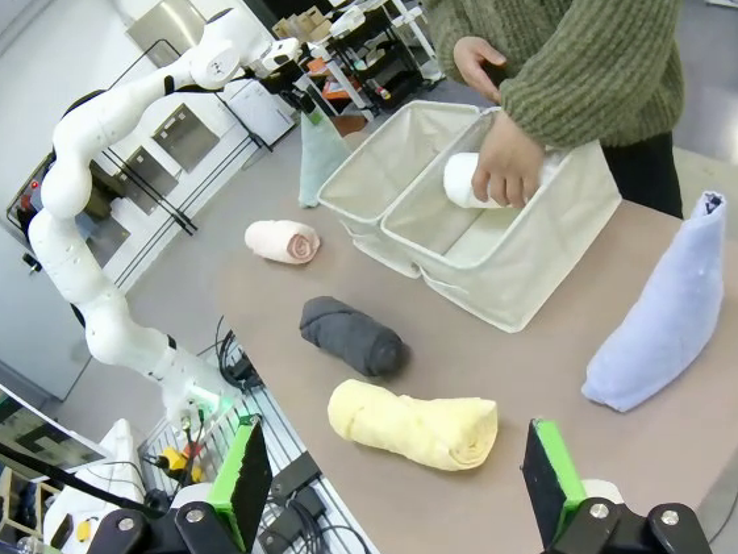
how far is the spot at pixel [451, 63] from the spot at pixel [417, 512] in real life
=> About 26.8 inches apart.
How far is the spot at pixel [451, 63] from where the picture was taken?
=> I'd estimate 29.0 inches.
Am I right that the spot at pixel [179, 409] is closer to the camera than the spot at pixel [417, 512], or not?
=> no
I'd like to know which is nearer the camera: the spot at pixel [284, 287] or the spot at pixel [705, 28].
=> The spot at pixel [284, 287] is nearer the lens.
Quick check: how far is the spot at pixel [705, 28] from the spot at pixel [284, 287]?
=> Straight line: 113.2 inches.
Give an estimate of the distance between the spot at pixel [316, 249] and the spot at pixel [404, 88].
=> I'd say 102.3 inches.
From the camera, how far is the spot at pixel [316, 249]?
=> Maybe 40.2 inches.
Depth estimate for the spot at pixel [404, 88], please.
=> About 127.8 inches.
